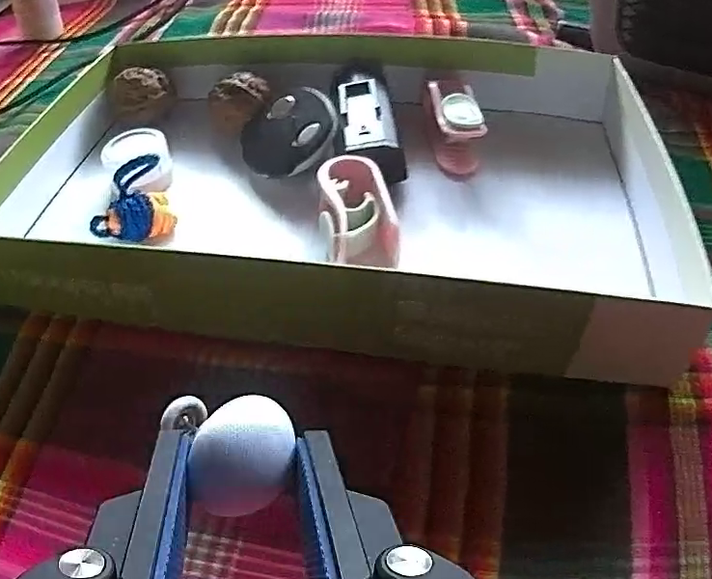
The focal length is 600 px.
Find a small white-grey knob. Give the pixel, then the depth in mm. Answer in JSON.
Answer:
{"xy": [243, 456], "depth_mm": 107}

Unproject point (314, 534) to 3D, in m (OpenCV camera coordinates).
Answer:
(-0.006, 0.039, 0.090)

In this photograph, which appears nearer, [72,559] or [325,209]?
[72,559]

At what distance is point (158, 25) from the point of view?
1.199 feet

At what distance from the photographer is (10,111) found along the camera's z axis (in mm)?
295

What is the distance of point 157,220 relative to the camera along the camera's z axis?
0.201m

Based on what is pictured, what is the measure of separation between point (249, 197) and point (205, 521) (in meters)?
0.127

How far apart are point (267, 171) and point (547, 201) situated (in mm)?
108

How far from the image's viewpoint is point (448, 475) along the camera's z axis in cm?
14.7

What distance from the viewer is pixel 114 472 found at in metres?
0.146

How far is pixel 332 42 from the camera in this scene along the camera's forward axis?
9.80 inches

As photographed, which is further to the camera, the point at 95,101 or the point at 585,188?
the point at 95,101

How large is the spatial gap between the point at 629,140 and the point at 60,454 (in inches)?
9.13

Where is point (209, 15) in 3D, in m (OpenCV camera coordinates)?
(-0.092, -0.187, 0.364)

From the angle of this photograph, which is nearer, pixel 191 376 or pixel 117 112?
pixel 191 376

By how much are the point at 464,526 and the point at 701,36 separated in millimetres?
272

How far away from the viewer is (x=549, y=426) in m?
0.155

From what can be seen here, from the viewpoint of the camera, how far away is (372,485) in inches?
5.72
